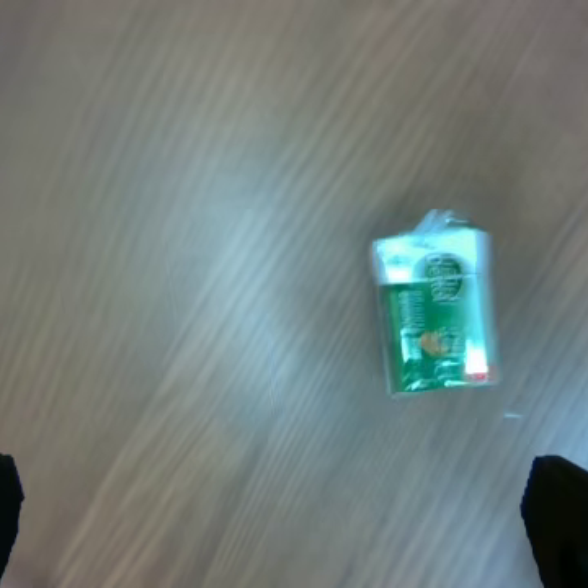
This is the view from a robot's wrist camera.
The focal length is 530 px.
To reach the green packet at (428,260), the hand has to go right.
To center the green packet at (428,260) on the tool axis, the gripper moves 0.087 m to the right and 0.031 m down.
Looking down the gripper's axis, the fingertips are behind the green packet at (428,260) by 0.192 m.
